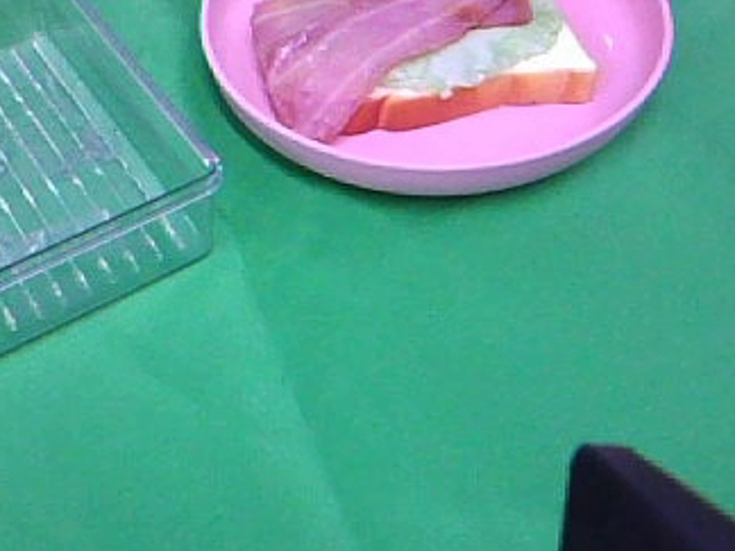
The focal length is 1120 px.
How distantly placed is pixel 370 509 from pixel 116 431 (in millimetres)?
96

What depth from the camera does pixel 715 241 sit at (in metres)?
0.475

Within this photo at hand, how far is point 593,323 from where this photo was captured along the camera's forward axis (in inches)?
17.56

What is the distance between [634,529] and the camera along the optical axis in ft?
0.351

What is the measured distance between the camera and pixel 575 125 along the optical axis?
1.665ft

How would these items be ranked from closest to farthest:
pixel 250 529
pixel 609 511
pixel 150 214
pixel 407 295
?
pixel 609 511 → pixel 250 529 → pixel 150 214 → pixel 407 295

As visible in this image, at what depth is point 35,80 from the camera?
52.1 centimetres

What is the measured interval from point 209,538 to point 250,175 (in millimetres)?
171

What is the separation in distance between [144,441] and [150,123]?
139 mm

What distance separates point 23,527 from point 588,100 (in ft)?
0.999

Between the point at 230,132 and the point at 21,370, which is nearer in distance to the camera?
the point at 21,370

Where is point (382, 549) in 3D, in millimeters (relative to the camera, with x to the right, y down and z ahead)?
(4, 92, 383)

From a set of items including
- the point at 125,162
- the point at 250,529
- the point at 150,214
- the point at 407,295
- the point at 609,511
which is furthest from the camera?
the point at 125,162

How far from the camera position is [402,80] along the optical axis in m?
0.493

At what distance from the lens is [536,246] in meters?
0.469

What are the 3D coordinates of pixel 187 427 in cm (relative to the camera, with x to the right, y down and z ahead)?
(-6.6, 5.6, 40.7)

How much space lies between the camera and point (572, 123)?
0.509 metres

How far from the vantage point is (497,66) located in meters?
0.501

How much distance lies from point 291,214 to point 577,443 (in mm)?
148

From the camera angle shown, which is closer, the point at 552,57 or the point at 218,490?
the point at 218,490

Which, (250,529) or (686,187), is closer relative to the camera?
(250,529)

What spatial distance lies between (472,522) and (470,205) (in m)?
0.145

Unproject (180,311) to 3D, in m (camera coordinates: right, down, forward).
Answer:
(-0.074, 0.015, 0.440)
